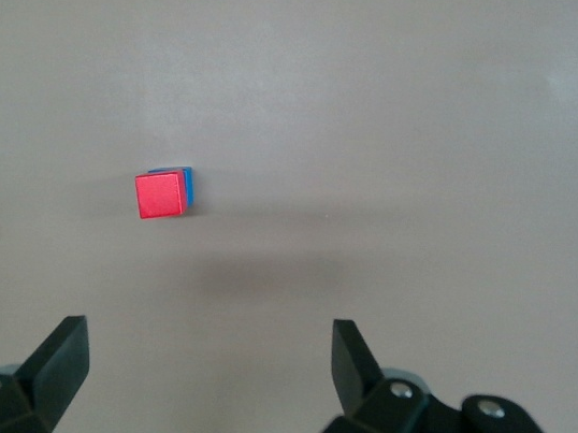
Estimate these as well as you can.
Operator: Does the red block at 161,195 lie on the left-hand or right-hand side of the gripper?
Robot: Left
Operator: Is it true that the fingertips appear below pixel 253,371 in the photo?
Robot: No
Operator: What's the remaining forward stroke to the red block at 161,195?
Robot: ~31.0 centimetres
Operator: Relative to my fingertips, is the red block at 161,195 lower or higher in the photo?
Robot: Higher
